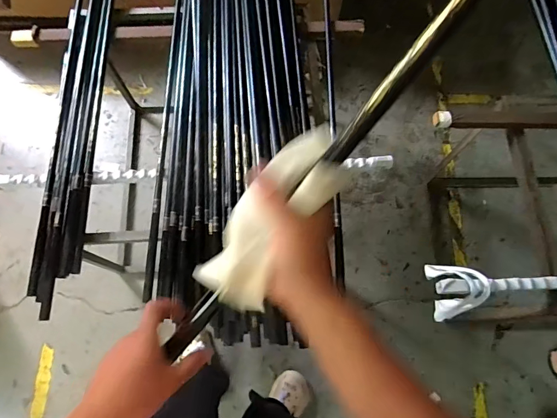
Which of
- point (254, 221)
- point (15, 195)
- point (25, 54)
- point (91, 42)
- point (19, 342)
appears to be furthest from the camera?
point (25, 54)

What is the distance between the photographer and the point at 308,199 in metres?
0.29

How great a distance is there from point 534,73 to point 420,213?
3.007 ft

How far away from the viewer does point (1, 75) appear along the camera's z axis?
57.86 inches

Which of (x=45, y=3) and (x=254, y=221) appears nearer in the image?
(x=254, y=221)

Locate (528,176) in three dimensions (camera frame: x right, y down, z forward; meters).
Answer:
(0.578, -0.075, 0.860)

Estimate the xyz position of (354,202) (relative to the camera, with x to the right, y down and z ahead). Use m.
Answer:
(0.282, -0.025, 1.375)

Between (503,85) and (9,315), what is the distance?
2215 millimetres

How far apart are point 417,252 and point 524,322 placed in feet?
1.26

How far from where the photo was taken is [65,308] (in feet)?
3.92

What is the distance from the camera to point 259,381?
116.1cm

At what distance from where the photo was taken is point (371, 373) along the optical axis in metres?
0.31

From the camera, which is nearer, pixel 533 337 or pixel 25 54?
pixel 533 337

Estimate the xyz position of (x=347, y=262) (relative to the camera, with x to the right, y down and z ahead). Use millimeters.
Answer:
(243, 188, 1316)

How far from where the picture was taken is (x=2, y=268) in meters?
1.24

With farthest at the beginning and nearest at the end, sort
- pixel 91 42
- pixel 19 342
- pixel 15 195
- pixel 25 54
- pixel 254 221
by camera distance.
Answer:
pixel 25 54, pixel 15 195, pixel 19 342, pixel 91 42, pixel 254 221

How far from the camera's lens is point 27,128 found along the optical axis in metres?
1.42

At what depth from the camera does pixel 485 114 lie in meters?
0.94

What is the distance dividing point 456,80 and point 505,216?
0.58 m

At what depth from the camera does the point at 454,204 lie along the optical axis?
1.34 m

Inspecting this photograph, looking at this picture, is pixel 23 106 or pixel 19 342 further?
pixel 23 106

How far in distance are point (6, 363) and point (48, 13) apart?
4.131 ft

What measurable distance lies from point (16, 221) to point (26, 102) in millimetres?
476
